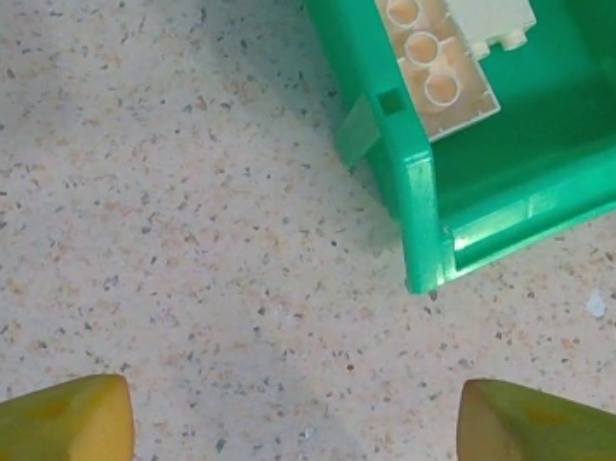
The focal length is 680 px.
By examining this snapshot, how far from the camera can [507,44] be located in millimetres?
258

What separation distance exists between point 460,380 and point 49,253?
15.8cm

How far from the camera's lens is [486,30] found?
247 millimetres

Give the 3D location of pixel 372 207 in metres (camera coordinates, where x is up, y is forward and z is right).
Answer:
(0.009, 0.258, 0.024)

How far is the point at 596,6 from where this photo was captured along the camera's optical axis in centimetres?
25.1

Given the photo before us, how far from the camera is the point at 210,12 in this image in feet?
0.84

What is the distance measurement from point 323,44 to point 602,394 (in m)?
0.17

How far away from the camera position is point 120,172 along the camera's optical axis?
25.0 centimetres

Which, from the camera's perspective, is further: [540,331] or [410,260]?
[540,331]

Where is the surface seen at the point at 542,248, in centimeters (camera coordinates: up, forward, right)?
(-0.7, 26.3, 9.0)

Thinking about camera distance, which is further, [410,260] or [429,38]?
[429,38]

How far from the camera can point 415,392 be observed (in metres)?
0.26

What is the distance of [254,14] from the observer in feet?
0.85

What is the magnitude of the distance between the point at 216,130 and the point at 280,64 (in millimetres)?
36

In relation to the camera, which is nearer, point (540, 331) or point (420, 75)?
point (420, 75)

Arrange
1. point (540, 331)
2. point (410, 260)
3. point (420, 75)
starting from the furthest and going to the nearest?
point (540, 331) → point (420, 75) → point (410, 260)

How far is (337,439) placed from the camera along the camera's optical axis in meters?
0.25

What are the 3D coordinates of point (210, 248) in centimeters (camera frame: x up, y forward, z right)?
(-0.6, 25.2, -3.6)

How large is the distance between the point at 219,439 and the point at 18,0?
0.18m

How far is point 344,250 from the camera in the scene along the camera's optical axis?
0.26 m

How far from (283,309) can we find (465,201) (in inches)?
3.07

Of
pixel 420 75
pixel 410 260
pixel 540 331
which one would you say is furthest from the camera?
pixel 540 331

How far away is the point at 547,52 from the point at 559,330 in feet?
0.35
